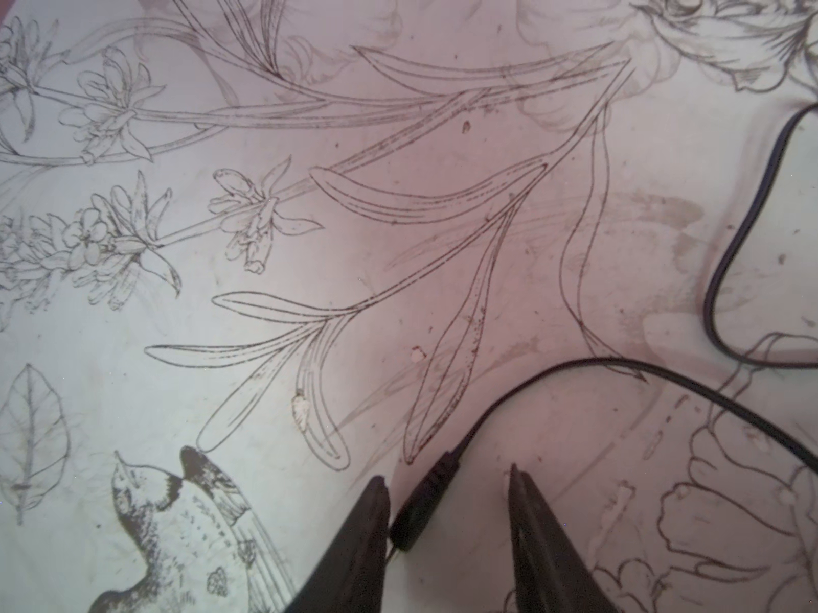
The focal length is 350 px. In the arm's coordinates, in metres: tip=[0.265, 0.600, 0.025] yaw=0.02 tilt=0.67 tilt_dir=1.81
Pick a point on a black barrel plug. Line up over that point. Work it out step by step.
Black barrel plug: at (412, 522)
Going straight down, the gripper lands at: (445, 492)
Gap right in the image ≈ -0.009 m
Gap up in the image ≈ -0.008 m
Image right, in the arm's axes = (cos(yaw), sin(yaw)) = (cos(0.02), sin(0.02)) = (1.000, 0.020)
Image up, in the arm's axes = (-sin(yaw), cos(yaw)) = (-0.020, 1.000)
Move = gap right · image right + gap up · image up = -0.009 · (1.000, 0.020) + (-0.008) · (-0.020, 1.000) = (-0.009, -0.008) m
Goal = tip + move = (0.265, 0.600) + (-0.009, -0.008) = (0.256, 0.592) m
Distance to move = √((-0.009)² + (-0.008)²) = 0.012 m
Lined up before moving (within 0.02 m)? 0.012 < 0.02, so yes
